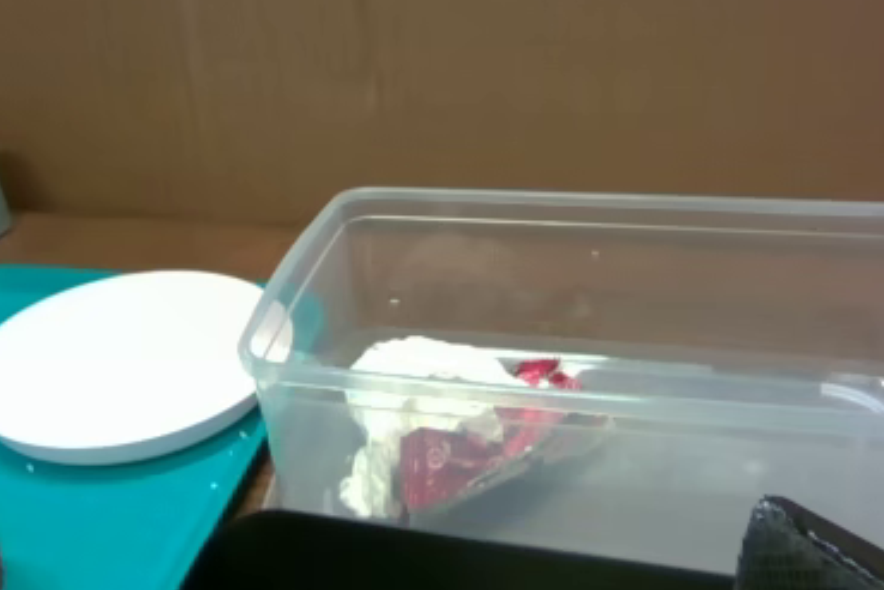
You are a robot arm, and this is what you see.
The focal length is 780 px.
the white plate at [109, 382] horizontal side vs hand = left
the white plate at [109, 382] along-axis offset from the jaw tips = 30.3 centimetres
